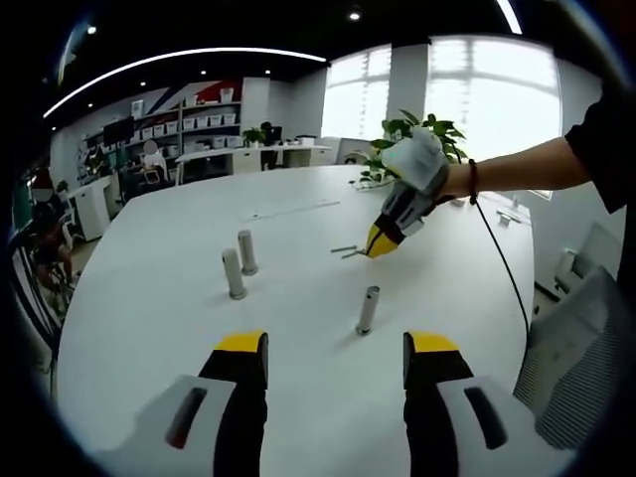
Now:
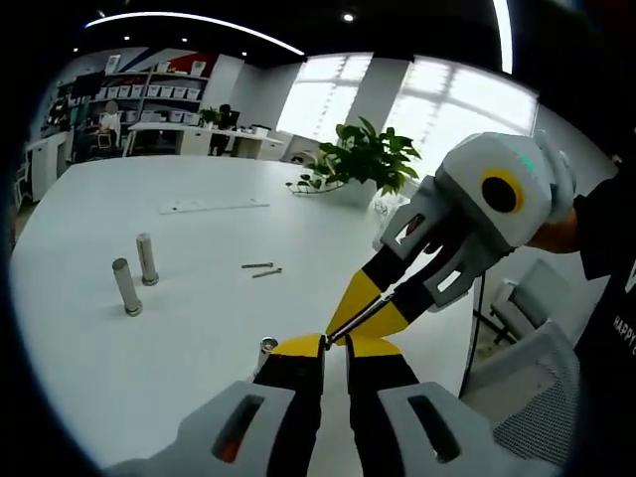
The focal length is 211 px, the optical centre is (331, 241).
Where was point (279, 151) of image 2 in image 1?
[330, 156]
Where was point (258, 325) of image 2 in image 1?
[357, 289]
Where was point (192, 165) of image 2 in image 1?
[252, 180]
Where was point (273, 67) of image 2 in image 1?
[300, 78]
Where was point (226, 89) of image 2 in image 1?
[261, 108]
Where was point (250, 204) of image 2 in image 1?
[322, 203]
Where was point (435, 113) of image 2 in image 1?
[467, 91]
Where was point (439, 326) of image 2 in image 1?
[506, 286]
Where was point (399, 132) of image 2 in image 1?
[440, 117]
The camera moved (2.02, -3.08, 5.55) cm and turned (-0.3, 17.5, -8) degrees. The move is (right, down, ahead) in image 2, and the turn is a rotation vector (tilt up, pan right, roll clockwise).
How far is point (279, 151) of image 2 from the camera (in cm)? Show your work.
Same point in image 1: (330, 156)
Lens distortion: too large to triangulate
Depth ≈ 310.1 cm
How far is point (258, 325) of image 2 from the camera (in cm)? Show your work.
Same point in image 1: (357, 289)
Lens distortion: too large to triangulate
Depth ≈ 22.0 cm
